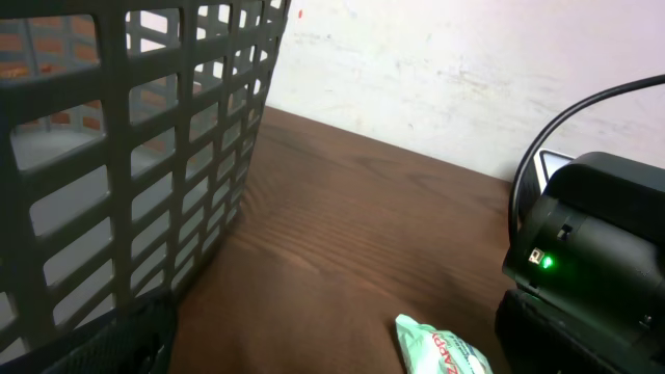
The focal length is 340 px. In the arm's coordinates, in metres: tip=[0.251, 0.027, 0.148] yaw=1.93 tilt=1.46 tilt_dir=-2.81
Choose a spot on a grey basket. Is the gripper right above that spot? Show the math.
Grey basket: pixel (135, 77)
Spot straight below the gripper: below the picture
Error right in the picture: about -0.072 m
Error up in the picture: about 0.044 m
Picture right, in the arm's axes = (cos(yaw), sin(yaw)) = (cos(1.93), sin(1.93)) = (-0.352, 0.936)
Picture up, in the arm's axes = (-sin(yaw), cos(yaw)) = (-0.936, -0.352)
Move = error right * picture right + error up * picture up = -0.072 * (-0.352, 0.936) + 0.044 * (-0.936, -0.352) = (-0.016, -0.083) m
Goal = tip + move = (0.251, 0.027) + (-0.016, -0.083) = (0.235, -0.056) m
Distance to move = sqrt((-0.016)^2 + (-0.083)^2) = 0.085 m
Lined up (within 0.02 m)? 0.085 >= 0.02, so no
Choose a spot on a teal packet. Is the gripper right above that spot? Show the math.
Teal packet: pixel (437, 353)
Spot straight below the gripper: below the picture
Error right in the picture: about 0.108 m
Error up in the picture: about 0.075 m
Picture right, in the arm's axes = (cos(yaw), sin(yaw)) = (cos(1.93), sin(1.93)) = (-0.352, 0.936)
Picture up, in the arm's axes = (-sin(yaw), cos(yaw)) = (-0.936, -0.352)
Move = error right * picture right + error up * picture up = 0.108 * (-0.352, 0.936) + 0.075 * (-0.936, -0.352) = (-0.108, 0.075) m
Goal = tip + move = (0.251, 0.027) + (-0.108, 0.075) = (0.143, 0.102) m
Distance to move = sqrt((-0.108)^2 + 0.075^2) = 0.131 m
Lined up (within 0.02 m)? 0.131 >= 0.02, so no
